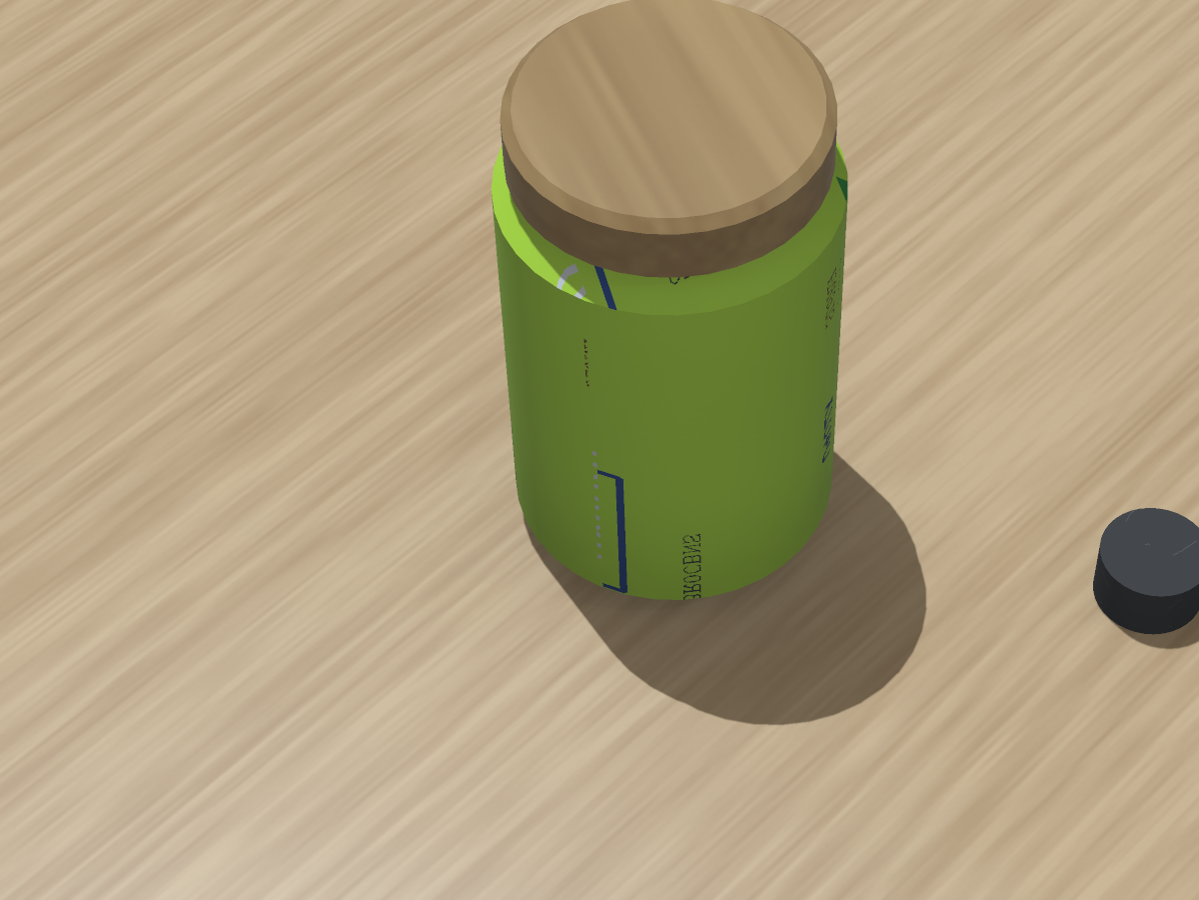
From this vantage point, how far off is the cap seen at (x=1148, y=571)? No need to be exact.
56 cm.

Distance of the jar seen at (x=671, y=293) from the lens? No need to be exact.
50 cm.

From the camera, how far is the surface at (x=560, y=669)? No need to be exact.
56 cm.

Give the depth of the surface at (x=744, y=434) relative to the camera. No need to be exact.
53 cm.

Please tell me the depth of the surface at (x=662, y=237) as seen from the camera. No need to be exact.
49 cm.

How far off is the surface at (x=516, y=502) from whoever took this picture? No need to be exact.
59 cm.

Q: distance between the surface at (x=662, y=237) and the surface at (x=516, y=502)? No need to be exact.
12 cm.

